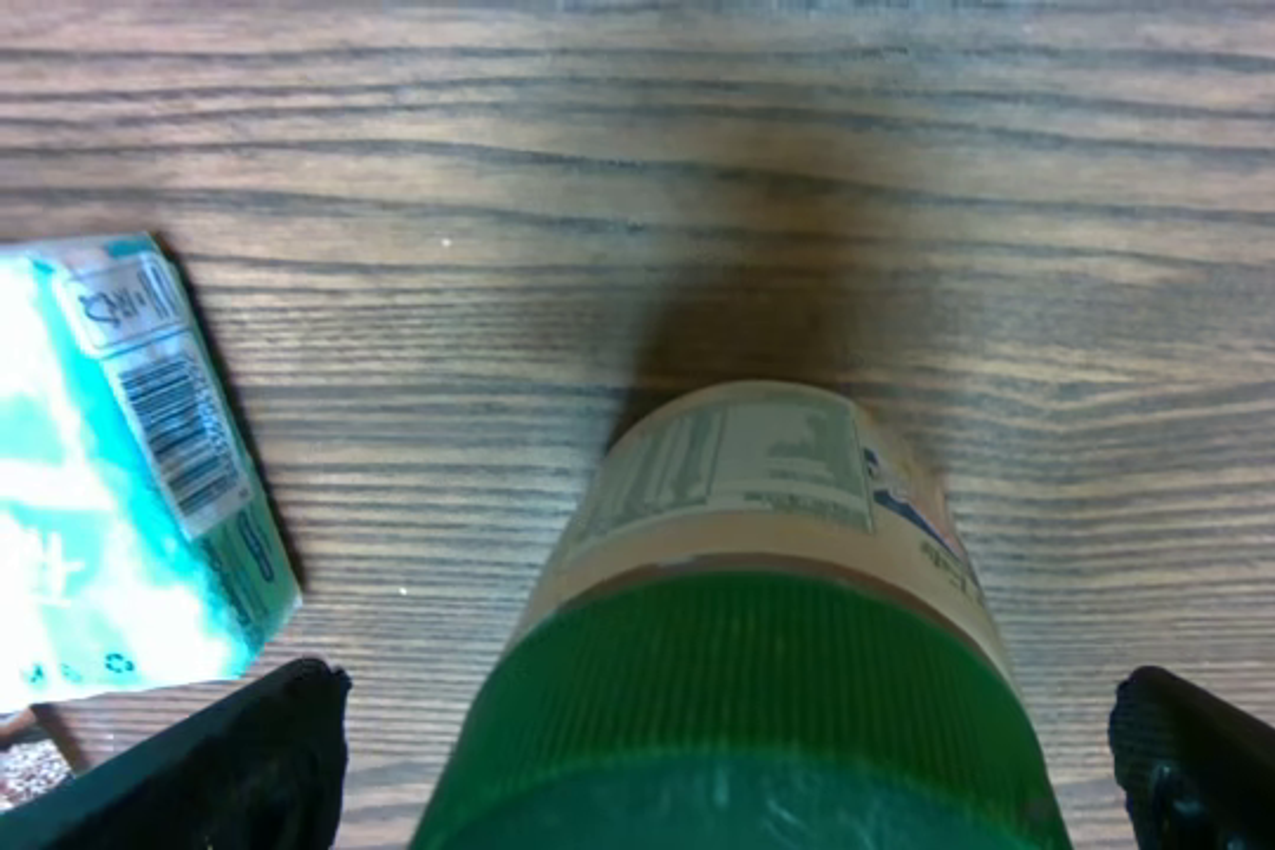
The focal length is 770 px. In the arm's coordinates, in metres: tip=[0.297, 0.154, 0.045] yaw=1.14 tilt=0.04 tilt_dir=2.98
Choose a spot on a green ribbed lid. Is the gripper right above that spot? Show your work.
Green ribbed lid: at (733, 709)
Spot straight below the gripper: (752, 501)
Error right in the image ~ 0.000 m
Error up in the image ~ 0.024 m (measured parallel to the ground, though from here the point appears below the landing spot)
Image right, in the arm's axes = (cos(yaw), sin(yaw)) = (cos(1.14), sin(1.14)) = (0.418, 0.909)
Image up, in the arm's axes = (-sin(yaw), cos(yaw)) = (-0.909, 0.418)
Move = error right * image right + error up * image up = 0.000 * (0.418, 0.909) + 0.024 * (-0.909, 0.418) = (-0.022, 0.010) m
New position = tip + move = (0.297, 0.154) + (-0.022, 0.010) = (0.275, 0.164) m
Length of the move = sqrt((-0.022)**2 + 0.010**2) = 0.024 m
Lined up (within 0.02 m)? 0.024 >= 0.02, so no
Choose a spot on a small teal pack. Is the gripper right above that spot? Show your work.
Small teal pack: at (149, 591)
Spot straight below the gripper: (752, 501)
Error right in the image ~ -0.099 m
Error up in the image ~ -0.005 m
Image right, in the arm's axes = (cos(yaw), sin(yaw)) = (cos(1.14), sin(1.14)) = (0.418, 0.909)
Image up, in the arm's axes = (-sin(yaw), cos(yaw)) = (-0.909, 0.418)
Move = error right * image right + error up * image up = -0.099 * (0.418, 0.909) + (-0.005) * (-0.909, 0.418) = (-0.037, -0.092) m
New position = tip + move = (0.297, 0.154) + (-0.037, -0.092) = (0.260, 0.062) m
Length of the move = sqrt((-0.037)**2 + (-0.092)**2) = 0.099 m
Lined up (within 0.02 m)? 0.099 >= 0.02, so no
